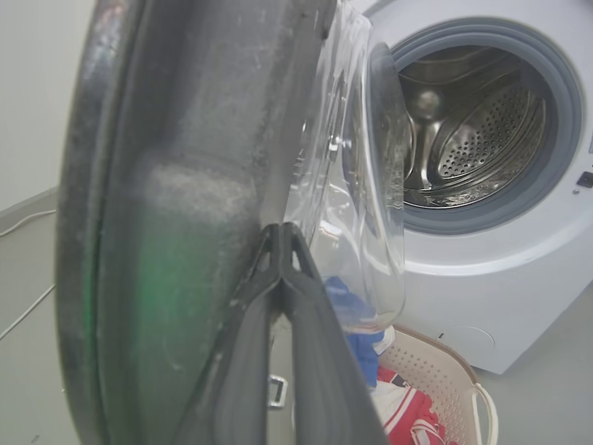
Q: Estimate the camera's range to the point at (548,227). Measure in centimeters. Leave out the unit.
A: 51.0
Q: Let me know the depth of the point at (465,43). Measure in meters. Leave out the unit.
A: 0.425
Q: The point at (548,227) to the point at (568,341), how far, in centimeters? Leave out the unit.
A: 57.3
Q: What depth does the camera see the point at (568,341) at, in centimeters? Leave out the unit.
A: 84.5
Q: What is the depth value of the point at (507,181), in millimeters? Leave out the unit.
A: 527
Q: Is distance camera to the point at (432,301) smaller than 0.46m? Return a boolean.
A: false
